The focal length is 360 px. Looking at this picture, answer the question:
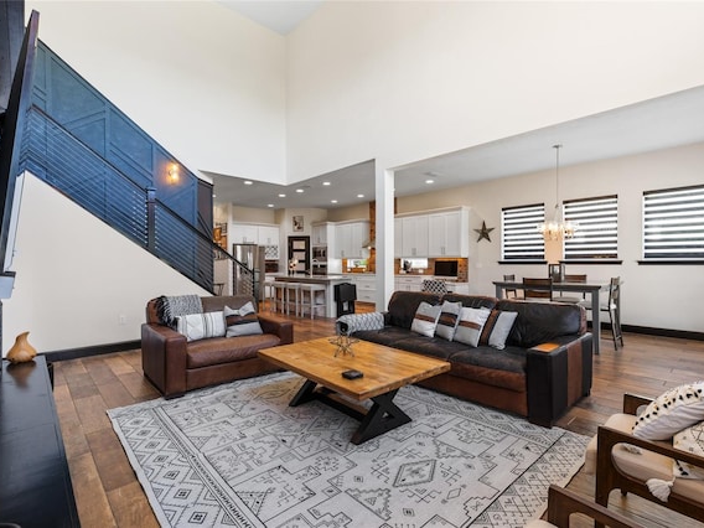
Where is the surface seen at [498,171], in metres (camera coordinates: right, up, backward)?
(2.98, 1.87, -7.26)

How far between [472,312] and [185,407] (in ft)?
9.41

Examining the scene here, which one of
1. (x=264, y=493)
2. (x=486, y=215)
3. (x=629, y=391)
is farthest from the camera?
(x=486, y=215)

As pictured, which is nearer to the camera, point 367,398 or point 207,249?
point 367,398

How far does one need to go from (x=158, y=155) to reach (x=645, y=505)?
7236mm

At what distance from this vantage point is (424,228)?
29.7 ft

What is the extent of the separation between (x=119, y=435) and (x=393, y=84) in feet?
18.0

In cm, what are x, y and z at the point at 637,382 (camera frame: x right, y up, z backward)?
(298, -123, -371)

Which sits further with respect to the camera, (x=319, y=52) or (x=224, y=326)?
(x=319, y=52)

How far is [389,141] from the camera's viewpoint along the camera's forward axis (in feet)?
18.4

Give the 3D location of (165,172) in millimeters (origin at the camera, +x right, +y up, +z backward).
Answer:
(-3232, 1580, -6356)

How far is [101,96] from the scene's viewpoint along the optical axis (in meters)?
5.79

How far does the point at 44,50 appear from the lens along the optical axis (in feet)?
17.6

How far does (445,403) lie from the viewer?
10.6 ft

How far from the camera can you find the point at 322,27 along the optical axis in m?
6.92

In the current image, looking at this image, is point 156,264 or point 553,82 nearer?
point 553,82

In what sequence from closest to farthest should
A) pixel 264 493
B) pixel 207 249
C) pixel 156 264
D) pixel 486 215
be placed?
pixel 264 493
pixel 156 264
pixel 207 249
pixel 486 215

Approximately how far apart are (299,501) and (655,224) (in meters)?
7.00

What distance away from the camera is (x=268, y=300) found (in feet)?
36.7

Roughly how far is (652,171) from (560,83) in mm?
3503

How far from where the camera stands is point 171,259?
5.99m

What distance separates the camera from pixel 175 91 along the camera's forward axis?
6.48 metres

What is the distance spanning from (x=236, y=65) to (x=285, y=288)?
189 inches
